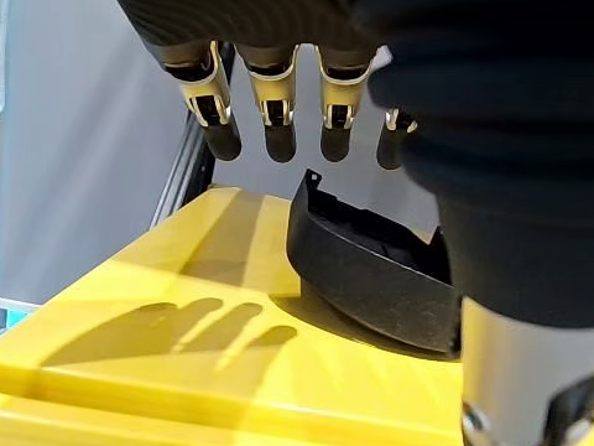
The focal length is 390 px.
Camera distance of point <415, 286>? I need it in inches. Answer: 7.3 inches
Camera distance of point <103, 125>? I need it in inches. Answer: 33.9 inches
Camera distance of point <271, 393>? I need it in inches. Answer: 5.9 inches
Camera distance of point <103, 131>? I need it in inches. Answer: 34.0 inches
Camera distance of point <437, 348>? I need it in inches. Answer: 7.5 inches
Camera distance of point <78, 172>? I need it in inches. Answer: 34.8 inches
